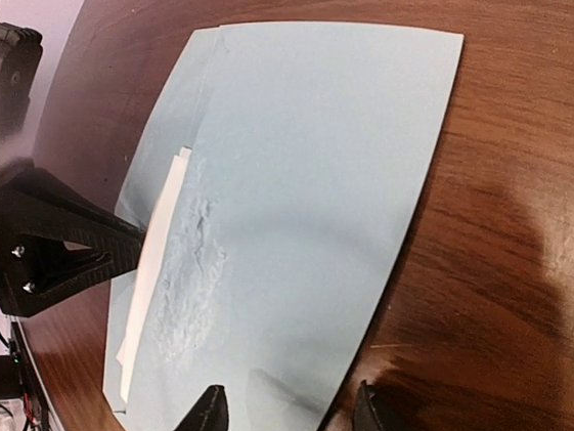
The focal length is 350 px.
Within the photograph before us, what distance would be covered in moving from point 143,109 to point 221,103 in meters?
0.08

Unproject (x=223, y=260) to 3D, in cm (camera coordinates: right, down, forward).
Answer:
(-2.5, 1.8, 13.4)

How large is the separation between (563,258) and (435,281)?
0.117ft

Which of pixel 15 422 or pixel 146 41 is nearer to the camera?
pixel 146 41

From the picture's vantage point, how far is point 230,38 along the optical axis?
15.3 centimetres

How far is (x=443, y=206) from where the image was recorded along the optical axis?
8.8cm

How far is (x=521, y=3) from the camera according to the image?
0.08 meters

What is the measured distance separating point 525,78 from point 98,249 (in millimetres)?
180

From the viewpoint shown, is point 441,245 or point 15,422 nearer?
point 441,245

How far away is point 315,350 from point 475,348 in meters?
0.05

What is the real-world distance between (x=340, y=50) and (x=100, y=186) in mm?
190

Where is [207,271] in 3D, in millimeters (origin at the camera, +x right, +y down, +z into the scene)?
(-33, 23, 140)

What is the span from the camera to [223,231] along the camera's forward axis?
13.6 centimetres

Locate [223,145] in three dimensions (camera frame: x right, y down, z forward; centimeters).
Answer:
(-2.7, -2.9, 14.3)

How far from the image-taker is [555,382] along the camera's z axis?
0.06 m

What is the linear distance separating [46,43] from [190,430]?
23.14 inches

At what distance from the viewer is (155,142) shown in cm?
18.0

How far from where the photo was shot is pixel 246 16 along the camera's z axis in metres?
0.15

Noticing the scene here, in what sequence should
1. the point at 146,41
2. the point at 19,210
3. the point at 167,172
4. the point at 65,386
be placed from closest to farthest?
the point at 19,210 → the point at 167,172 → the point at 146,41 → the point at 65,386

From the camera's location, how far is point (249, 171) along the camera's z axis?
0.13 meters

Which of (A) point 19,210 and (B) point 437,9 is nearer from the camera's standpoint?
(B) point 437,9

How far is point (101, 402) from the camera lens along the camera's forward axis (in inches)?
7.89

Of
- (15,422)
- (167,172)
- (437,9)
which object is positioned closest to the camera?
(437,9)
